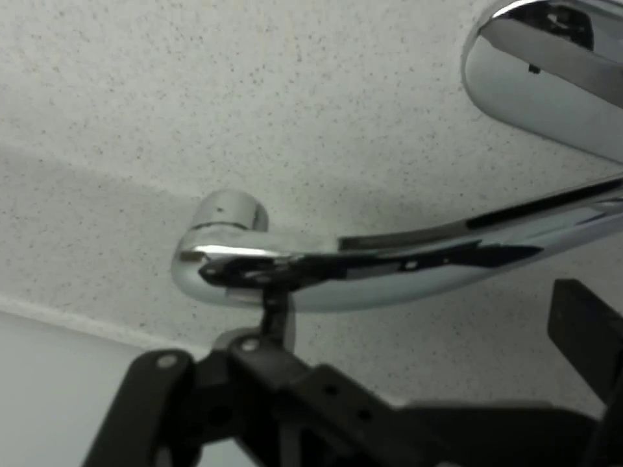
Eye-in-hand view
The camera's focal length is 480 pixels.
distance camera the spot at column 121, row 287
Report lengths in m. Roughly 0.248 m.
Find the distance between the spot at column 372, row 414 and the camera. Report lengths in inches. Roughly 3.3 in.
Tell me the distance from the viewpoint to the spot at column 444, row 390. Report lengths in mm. The camera is 245 mm from the spot at column 444, row 390.
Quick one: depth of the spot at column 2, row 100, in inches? Estimated at 11.1 in.
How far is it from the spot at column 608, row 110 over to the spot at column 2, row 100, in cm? 31.9 cm
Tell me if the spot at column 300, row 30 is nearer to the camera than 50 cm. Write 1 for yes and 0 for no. 1
